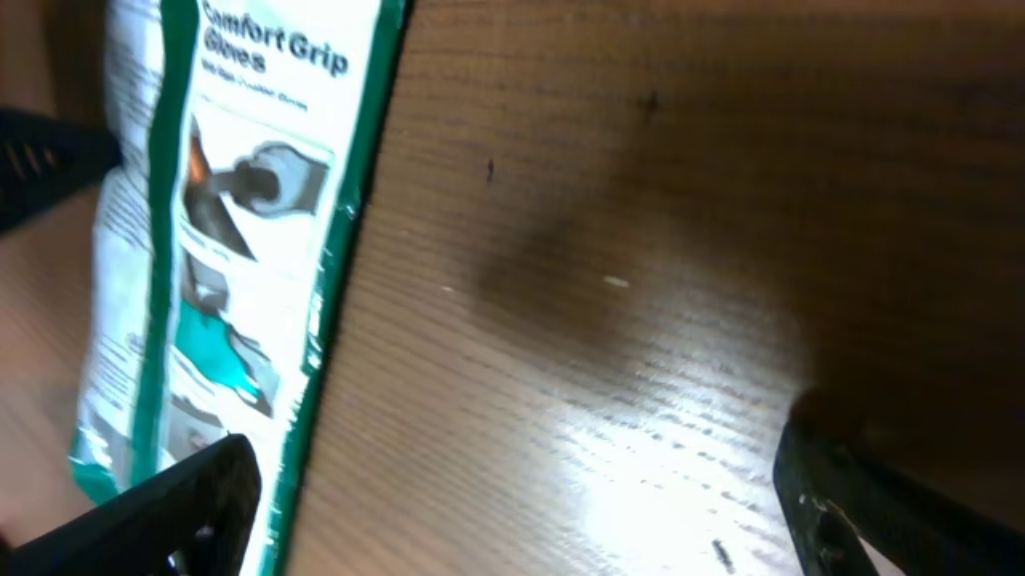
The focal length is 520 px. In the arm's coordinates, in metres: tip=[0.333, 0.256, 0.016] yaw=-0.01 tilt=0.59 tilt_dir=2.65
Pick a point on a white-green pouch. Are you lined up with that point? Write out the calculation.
White-green pouch: pixel (250, 79)
Going straight down, the gripper lands at: (572, 419)
Offset right in the image ≈ -0.107 m
Offset up in the image ≈ 0.086 m
Image right, in the arm's axes = (cos(yaw), sin(yaw)) = (cos(-0.01), sin(-0.01)) = (1.000, -0.010)
Image up, in the arm's axes = (-sin(yaw), cos(yaw)) = (0.010, 1.000)
Move = offset right * image right + offset up * image up = -0.107 * (1.000, -0.010) + 0.086 * (0.010, 1.000) = (-0.106, 0.087) m
Goal = tip + move = (0.333, 0.256) + (-0.106, 0.087) = (0.227, 0.343) m
Distance to move = sqrt((-0.106)^2 + 0.087^2) = 0.137 m
Lined up (within 0.02 m)? 0.137 >= 0.02, so no
